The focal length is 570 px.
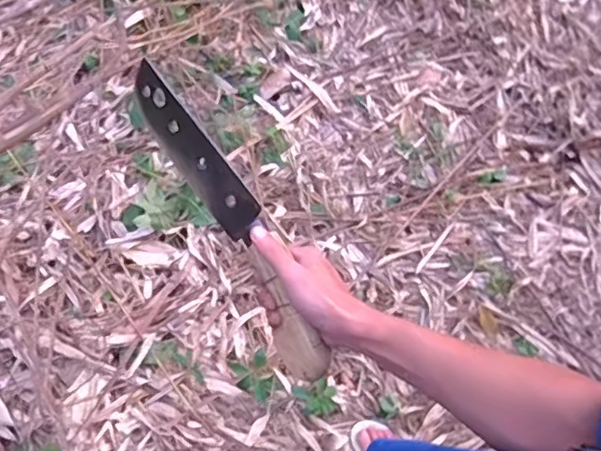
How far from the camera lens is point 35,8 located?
1960 mm

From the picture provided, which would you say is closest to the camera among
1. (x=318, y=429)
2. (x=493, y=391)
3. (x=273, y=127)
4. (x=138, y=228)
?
(x=493, y=391)

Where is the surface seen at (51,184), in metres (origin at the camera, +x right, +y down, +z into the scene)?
(-0.757, -0.126, 1.721)

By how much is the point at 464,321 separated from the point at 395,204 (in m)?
0.393

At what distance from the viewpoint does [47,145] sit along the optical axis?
180.0cm

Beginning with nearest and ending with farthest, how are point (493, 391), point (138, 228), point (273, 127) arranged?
point (493, 391) → point (138, 228) → point (273, 127)

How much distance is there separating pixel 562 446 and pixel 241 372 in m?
1.138

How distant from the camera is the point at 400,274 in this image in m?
1.612

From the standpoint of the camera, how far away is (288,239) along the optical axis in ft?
5.453

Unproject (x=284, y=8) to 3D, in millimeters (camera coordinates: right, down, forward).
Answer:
(-58, -778, 2030)

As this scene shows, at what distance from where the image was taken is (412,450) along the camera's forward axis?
614 mm

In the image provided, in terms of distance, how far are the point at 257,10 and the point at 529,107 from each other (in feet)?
3.292

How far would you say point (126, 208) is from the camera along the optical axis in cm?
168.3

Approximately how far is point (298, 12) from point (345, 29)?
181mm

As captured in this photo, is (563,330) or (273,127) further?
(273,127)

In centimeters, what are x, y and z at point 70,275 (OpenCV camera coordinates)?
(-65.5, 14.1, 160.6)

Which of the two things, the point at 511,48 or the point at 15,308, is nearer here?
the point at 15,308

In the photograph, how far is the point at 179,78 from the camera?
1.866m

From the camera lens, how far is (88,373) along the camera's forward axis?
147.0 centimetres

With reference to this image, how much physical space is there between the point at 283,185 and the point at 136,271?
504 millimetres

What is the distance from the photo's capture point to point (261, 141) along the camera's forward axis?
1.820 meters

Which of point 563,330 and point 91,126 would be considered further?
point 91,126

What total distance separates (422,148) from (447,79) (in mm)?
326
